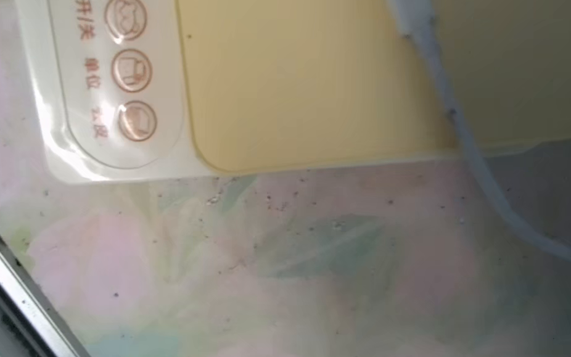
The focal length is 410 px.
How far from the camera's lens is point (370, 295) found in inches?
7.51

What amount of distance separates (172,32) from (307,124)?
0.160ft

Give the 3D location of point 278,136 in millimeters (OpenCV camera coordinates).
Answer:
(-3, -12, 130)

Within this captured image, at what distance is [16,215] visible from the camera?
15.0 cm

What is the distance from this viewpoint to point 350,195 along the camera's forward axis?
0.571 feet

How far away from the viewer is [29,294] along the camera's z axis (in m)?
0.170

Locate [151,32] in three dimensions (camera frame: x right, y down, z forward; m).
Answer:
(-0.041, -0.042, 0.121)

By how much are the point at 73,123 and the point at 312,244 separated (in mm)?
104

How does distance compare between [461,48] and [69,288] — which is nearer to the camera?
[461,48]

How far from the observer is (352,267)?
18.5 cm

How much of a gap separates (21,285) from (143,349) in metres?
0.060

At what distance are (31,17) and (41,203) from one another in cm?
6.8

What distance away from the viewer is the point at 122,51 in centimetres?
12.2

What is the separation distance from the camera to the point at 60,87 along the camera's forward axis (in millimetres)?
121

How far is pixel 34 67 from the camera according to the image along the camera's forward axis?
119 mm

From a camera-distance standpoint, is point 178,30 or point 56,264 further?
point 56,264

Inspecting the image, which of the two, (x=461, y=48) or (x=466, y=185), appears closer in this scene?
(x=461, y=48)

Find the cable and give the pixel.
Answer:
[452, 113]

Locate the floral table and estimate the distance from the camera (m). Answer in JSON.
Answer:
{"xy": [330, 295], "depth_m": 0.187}
